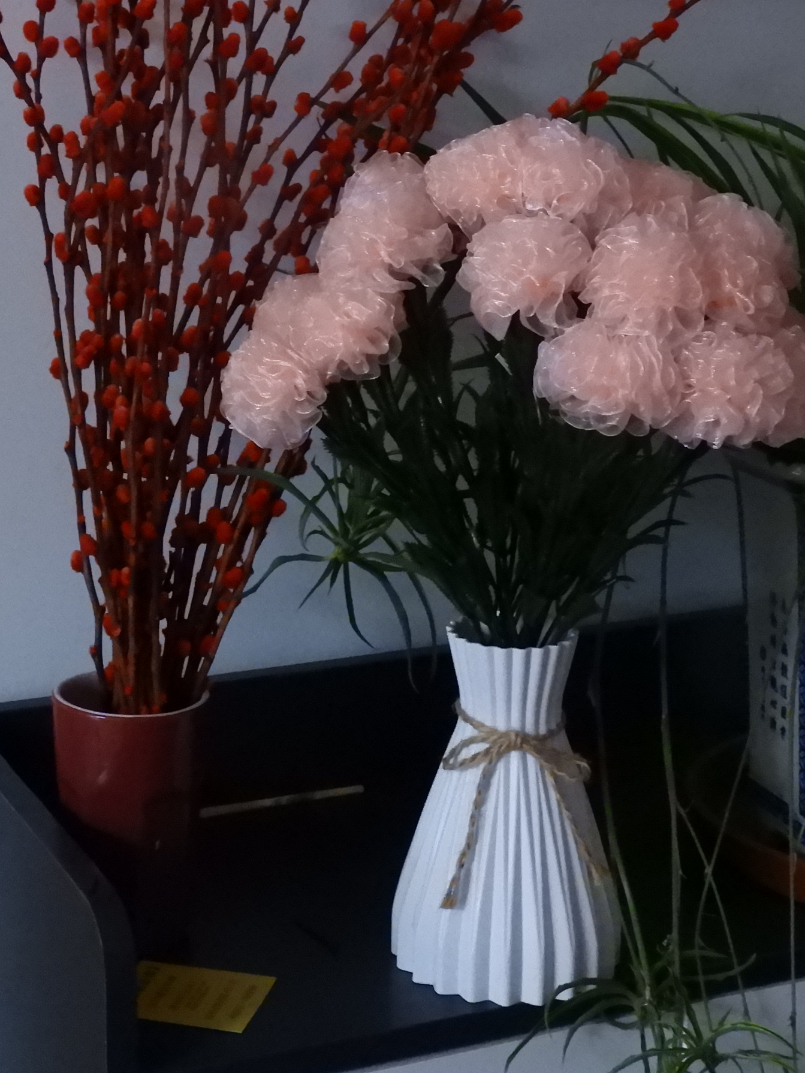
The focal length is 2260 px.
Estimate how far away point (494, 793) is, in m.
1.067
